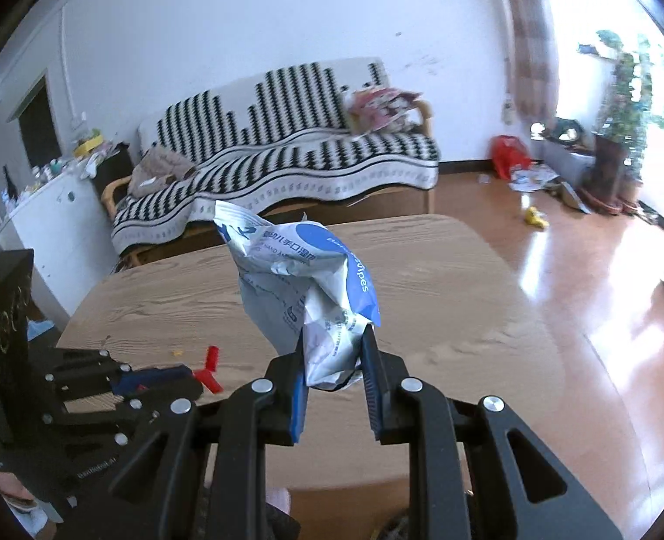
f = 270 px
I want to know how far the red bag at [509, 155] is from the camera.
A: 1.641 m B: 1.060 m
A: 1.641 m
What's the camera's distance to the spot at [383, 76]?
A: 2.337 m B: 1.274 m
B: 1.274 m
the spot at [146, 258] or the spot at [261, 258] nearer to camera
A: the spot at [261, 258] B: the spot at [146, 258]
A: the spot at [261, 258]
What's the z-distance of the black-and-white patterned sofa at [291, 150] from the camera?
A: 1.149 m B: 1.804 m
A: 1.149 m
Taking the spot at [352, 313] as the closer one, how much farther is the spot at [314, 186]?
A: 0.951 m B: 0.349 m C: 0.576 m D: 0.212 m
A: 0.951 m
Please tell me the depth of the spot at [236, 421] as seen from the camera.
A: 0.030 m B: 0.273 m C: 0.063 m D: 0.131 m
C: 0.063 m
